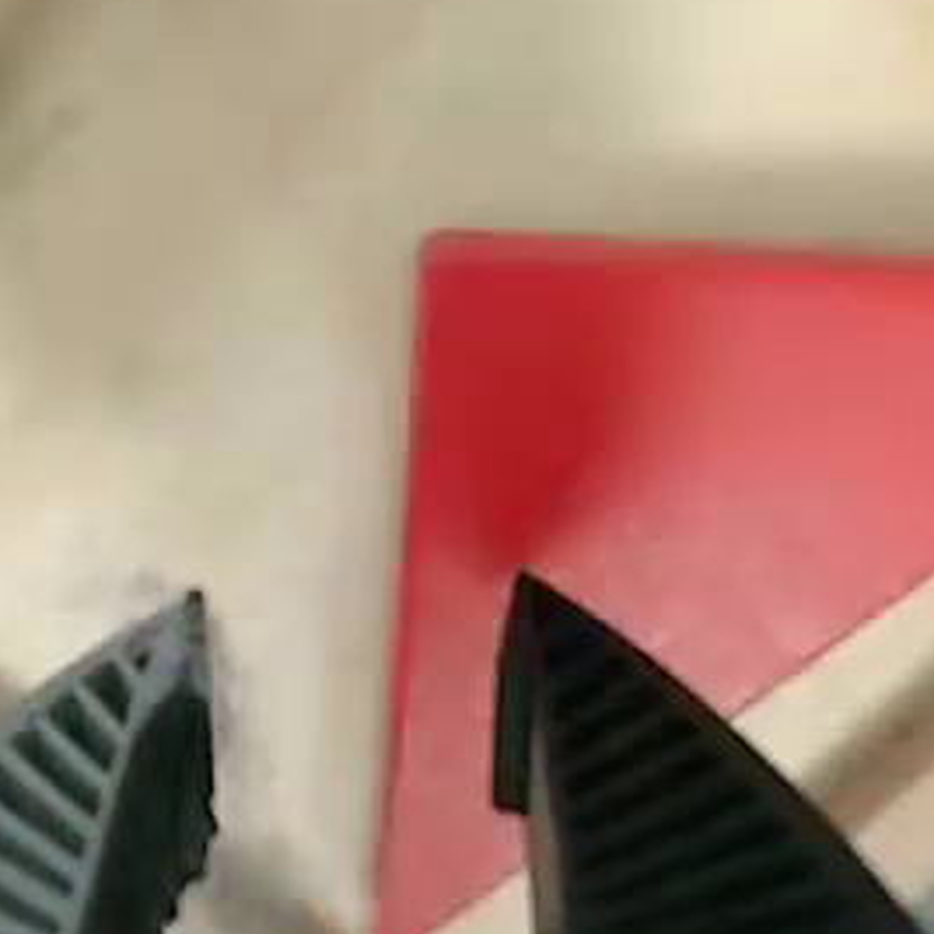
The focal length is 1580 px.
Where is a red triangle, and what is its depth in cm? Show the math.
Position in the image: (736, 449)
Opposite edges: (547, 238), (836, 643)
Apparent span = √((836 − 547)² + (643 − 238)²) = 498 px
Real span ≈ 4.7 cm
Depth = focal length × real span / apparent span = 1580 × 4.7 / 498 = 14.9 cm
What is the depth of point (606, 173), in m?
0.140
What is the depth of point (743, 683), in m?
0.149
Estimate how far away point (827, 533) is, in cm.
14.4
